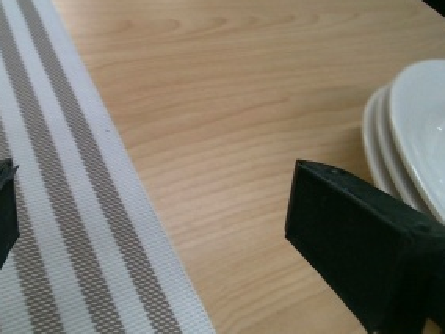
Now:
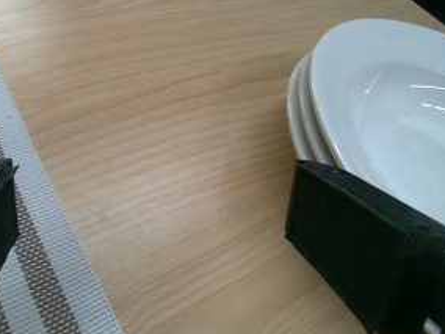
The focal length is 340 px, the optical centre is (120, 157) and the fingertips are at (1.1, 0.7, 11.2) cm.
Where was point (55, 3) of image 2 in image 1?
[139, 29]
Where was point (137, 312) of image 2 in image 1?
[226, 315]
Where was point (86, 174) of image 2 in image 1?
[175, 187]
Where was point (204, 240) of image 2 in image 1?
[282, 256]
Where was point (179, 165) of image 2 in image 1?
[256, 185]
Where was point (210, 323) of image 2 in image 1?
[291, 333]
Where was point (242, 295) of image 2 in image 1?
[318, 309]
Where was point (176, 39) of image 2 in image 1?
[246, 68]
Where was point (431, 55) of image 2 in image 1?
out of view
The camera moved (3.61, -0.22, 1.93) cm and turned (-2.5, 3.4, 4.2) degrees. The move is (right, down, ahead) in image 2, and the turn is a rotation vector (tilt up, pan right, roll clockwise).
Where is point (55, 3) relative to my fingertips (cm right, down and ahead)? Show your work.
Same point in image 1: (139, 29)
Lens distortion: small
Without the rotation = (139, 29) rotated by (2.5, -3.4, -4.2) degrees = (109, 12)
Shift in x = 109 − 55 = 54 px
Pixels from centre = 109 − 120 = -11 px
Depth = (focal length × move right − pixels from centre × move ahead) ÷ shift = (340 × 3.61 − (-11) × 1.93) ÷ 54 = (1227.4 − (-21.23)) ÷ 54 = 1248.63 ÷ 54 = 23.1 cm
Right of the camera = (x − centre x) × depth ÷ focal length = (55 − 120) × 23.1 ÷ 340 = -4.4 cm
Down from the camera = (y − centre y) × depth ÷ focal length = (3 − 157) × 23.1 ÷ 340 = -10.5 cm
From the fingertips = (right, down, depth) − fingertips = (-4.4, -10.5, 23.1) − (1.1, 0.7, 11.2) = (-5.5, -11.2, 11.9) cm
Between the fingers? no
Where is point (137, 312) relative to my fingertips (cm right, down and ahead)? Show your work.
Same point in image 1: (226, 315)
Lens distortion: small
Without the rotation = (226, 315) rotated by (2.5, -3.4, -4.2) degrees = (213, 288)
Shift in x = 213 − 137 = 76 px
Pixels from centre = 213 − 120 = 93 px
Depth = (focal length × move right − pixels from centre × move ahead) ÷ shift = (340 × 3.61 − 93 × 1.93) ÷ 76 = (1227.4 − 179.49) ÷ 76 = 1047.91 ÷ 76 = 13.8 cm
Right of the camera = (x − centre x) × depth ÷ focal length = (137 − 120) × 13.8 ÷ 340 = 0.7 cm
Down from the camera = (y − centre y) × depth ÷ focal length = (312 − 157) × 13.8 ÷ 340 = 6.3 cm
From the fingertips = (right, down, depth) − fingertips = (0.7, 6.3, 13.8) − (1.1, 0.7, 11.2) = (-0.4, 5.6, 2.6) cm
Between the fingers? no
